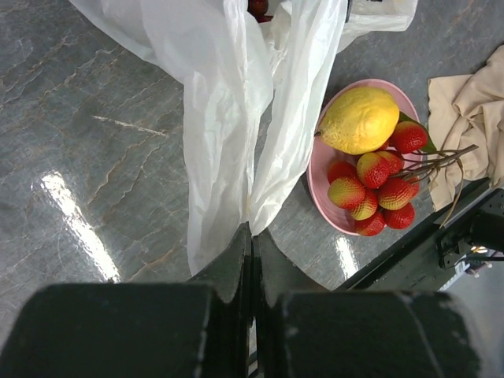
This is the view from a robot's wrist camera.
Looking at the yellow fruit at (x=361, y=118), would the bag at (x=207, y=42) have to come closer to the camera or go farther from it to end up there?
A) farther
B) closer
-> A
Considering only width, is the yellow fruit at (x=361, y=118) too wide to pass between fingers opened to 0.03 metres?
A) Yes
B) No
-> A
Horizontal position check: is the yellow fruit at (x=361, y=118) right or left of the bag at (x=207, y=42) in the image?
A) right
B) left
-> A
